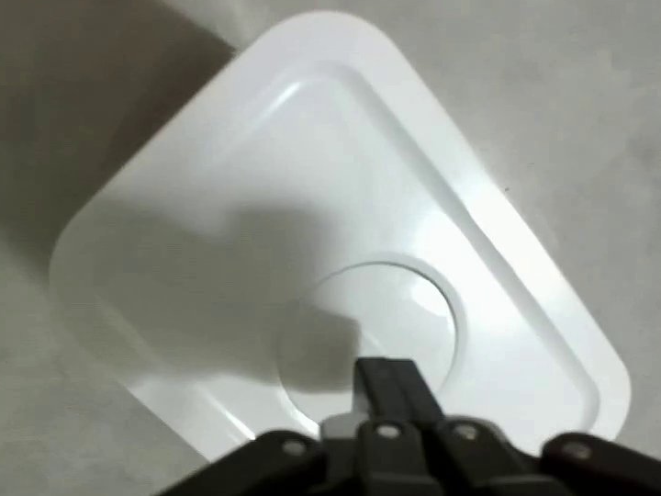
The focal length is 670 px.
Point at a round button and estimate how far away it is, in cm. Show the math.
Location: (374, 311)
Endpoints: (278, 359), (451, 312)
Apparent size = sqrt((451 - 278)^2 + (359 - 312)^2) = 179 px
True size ≈ 4.9 cm
Depth = focal length * true size / apparent size = 670 * 4.9 / 179 = 18.3 cm
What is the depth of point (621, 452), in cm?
12.1
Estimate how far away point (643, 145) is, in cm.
35.2
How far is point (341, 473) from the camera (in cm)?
12.3
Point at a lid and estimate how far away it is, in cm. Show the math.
Location: (304, 238)
Endpoints: (177, 431), (499, 190)
Apparent size = sqrt((499 - 177)^2 + (431 - 190)^2) = 402 px
True size ≈ 10.6 cm
Depth = focal length * true size / apparent size = 670 * 10.6 / 402 = 17.7 cm
